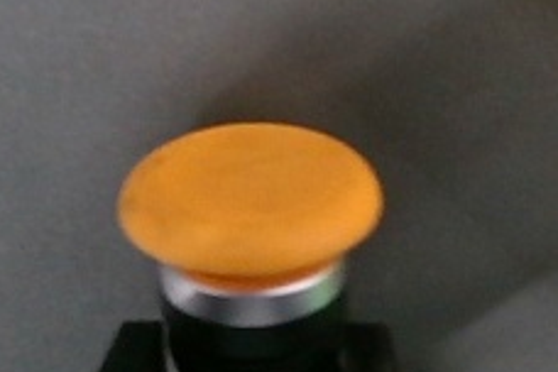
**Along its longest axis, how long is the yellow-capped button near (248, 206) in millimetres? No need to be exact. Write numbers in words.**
thirty-eight millimetres

